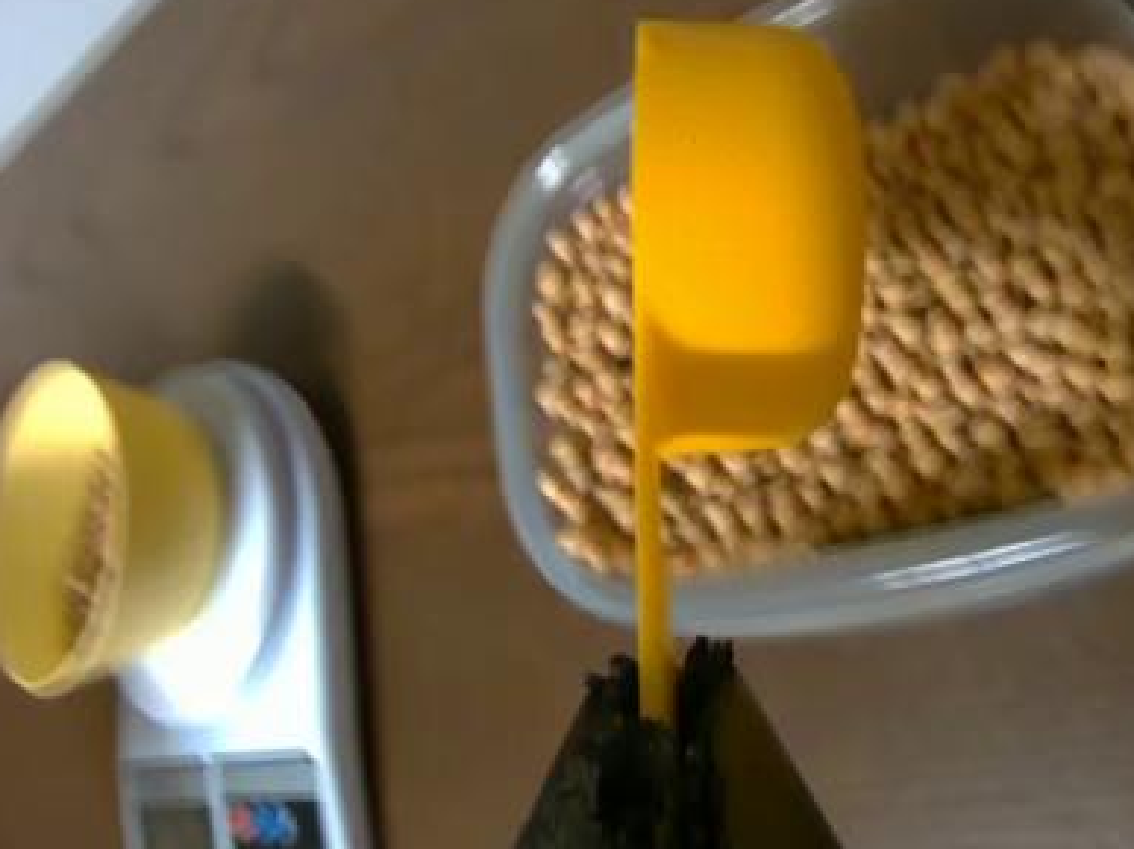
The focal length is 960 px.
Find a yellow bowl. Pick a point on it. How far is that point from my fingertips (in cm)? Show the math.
Where the fingertips would meet: at (638, 760), depth ≈ 9.5 cm
Yellow bowl: at (136, 512), depth ≈ 32.3 cm
Ahead = object depth - fingertip depth = 32.3 - 9.5 = 22.8 cm
Right of the fingertips ≈ -17.1 cm
Down from the fingertips ≈ 0.0 cm
Total distance = √(ahead² + right² + down²) = √(22.8² + (-17.1)² + 0.0²) = 28.5 cm
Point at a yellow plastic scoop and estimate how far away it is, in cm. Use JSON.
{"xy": [744, 145], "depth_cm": 12.0}
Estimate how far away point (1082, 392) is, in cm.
18.1
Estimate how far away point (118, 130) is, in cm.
54.8
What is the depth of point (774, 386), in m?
0.124
